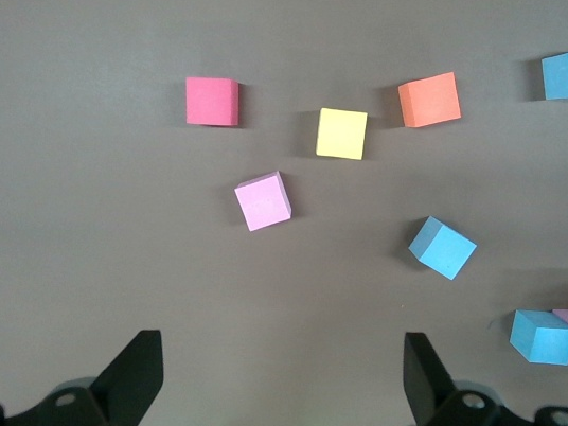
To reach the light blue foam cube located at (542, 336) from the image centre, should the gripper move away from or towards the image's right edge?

Towards

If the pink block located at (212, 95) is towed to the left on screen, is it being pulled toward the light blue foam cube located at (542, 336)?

No

